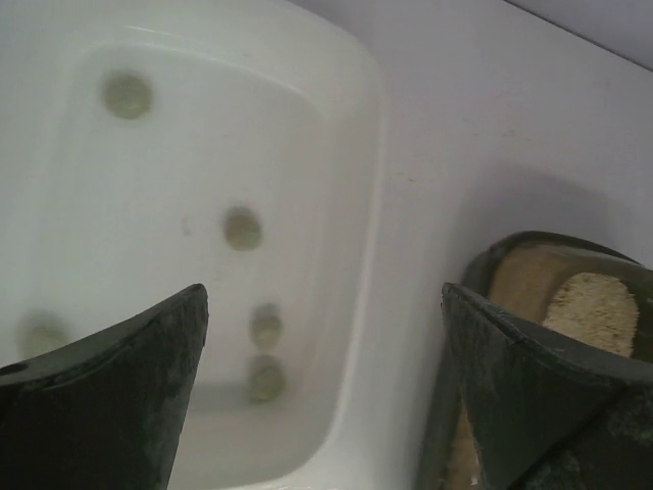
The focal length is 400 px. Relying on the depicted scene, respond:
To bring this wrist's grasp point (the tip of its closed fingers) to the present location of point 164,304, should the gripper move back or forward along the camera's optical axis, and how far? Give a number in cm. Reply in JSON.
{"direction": "back", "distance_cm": 2.6}

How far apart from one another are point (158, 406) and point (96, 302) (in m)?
0.255

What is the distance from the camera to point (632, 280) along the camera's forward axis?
34.9 centimetres

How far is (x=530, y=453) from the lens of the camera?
3.35 inches

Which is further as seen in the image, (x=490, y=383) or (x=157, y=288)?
(x=157, y=288)

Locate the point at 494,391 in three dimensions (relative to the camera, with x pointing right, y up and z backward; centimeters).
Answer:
(4.3, -3.8, -10.3)

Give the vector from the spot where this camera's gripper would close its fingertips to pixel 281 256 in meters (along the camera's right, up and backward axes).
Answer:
(-0.042, 0.009, -0.215)

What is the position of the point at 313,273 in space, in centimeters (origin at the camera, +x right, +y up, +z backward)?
(-1.5, -2.5, -37.1)

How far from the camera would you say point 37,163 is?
304 millimetres

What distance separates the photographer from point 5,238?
297 millimetres

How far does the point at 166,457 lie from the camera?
0.112m

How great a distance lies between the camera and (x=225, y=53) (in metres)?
0.343

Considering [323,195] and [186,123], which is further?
[323,195]

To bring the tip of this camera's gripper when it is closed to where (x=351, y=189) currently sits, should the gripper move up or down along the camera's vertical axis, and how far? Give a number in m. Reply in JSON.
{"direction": "up", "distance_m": 0.067}

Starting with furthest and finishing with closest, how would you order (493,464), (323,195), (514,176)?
(514,176), (323,195), (493,464)

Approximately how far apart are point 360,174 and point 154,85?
7.44 inches

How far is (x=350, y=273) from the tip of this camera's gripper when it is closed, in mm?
177

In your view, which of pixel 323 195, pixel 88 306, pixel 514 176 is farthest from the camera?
pixel 514 176

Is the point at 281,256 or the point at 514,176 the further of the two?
the point at 514,176

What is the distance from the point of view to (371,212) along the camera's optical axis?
30.8 cm

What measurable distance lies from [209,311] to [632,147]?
550mm

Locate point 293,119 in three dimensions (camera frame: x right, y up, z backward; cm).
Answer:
(-3.4, 11.7, -36.9)

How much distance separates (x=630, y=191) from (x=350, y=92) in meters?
0.405

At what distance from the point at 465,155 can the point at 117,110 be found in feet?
1.106

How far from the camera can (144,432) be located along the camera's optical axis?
0.099 meters

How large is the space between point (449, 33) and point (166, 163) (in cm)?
32.4

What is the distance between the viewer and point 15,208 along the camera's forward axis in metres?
0.300
